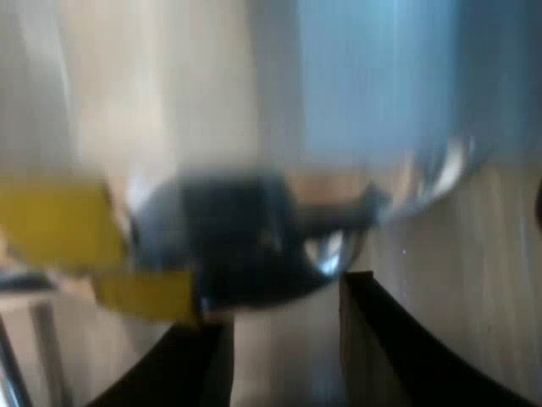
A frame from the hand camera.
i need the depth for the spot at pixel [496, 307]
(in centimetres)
18.5 centimetres or so.
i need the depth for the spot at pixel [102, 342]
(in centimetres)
20.1 centimetres or so.
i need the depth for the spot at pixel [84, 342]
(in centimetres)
20.0 centimetres or so.
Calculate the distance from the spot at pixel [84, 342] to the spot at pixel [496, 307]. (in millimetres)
Straight line: 154 millimetres.
